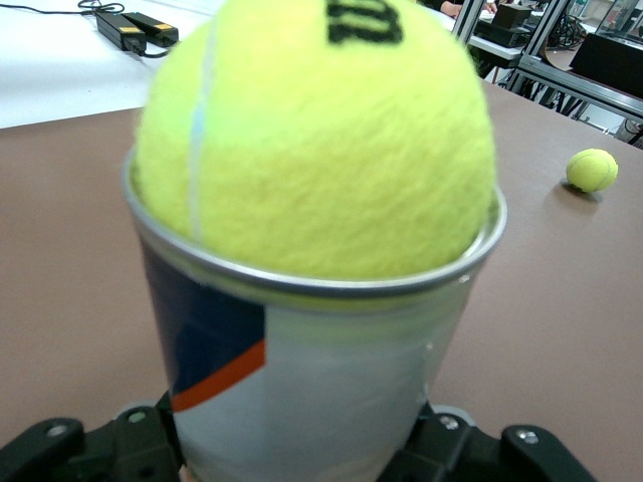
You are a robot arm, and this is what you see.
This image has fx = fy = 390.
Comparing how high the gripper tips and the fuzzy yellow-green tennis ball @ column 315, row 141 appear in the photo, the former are lower.
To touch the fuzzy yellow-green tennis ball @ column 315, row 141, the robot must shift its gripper 0.009 m to the right, 0.088 m up and 0.094 m back.
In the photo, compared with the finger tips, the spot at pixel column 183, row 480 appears lower.
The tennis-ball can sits 0.095 m from the gripper's fingertips.
